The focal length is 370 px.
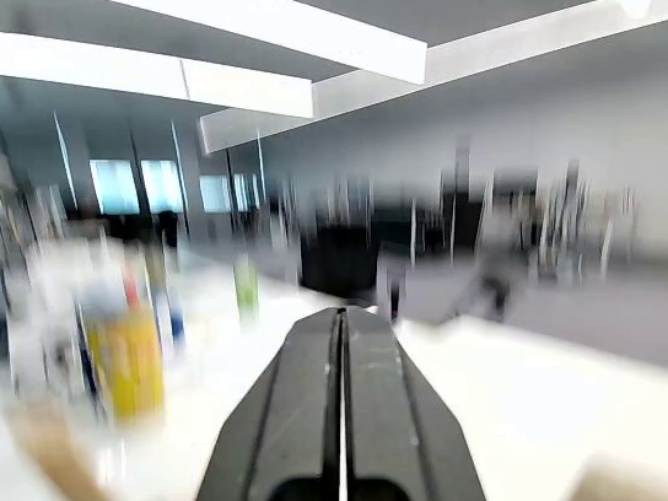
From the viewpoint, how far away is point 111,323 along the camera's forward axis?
497 mm

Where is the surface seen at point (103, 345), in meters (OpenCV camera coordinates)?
(-0.310, 0.129, 0.493)

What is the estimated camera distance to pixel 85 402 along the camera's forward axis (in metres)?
0.526

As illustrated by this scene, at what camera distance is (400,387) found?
62 mm

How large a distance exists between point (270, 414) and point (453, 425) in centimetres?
3.0

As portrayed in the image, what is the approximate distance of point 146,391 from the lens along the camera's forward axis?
0.502 metres

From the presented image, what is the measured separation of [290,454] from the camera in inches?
2.12

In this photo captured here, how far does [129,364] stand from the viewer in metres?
0.496

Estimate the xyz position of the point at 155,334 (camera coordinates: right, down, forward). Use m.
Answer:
(-0.258, 0.122, 0.531)

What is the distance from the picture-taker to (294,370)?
67 mm

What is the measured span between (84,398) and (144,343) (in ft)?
0.468

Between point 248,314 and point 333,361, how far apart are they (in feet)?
2.678

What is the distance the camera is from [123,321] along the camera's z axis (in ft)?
1.644

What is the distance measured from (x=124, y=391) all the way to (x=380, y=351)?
54.0cm

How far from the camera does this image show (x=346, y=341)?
76 millimetres

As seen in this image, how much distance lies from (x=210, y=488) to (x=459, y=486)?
0.036 m

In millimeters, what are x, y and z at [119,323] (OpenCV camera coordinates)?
(-290, 99, 499)
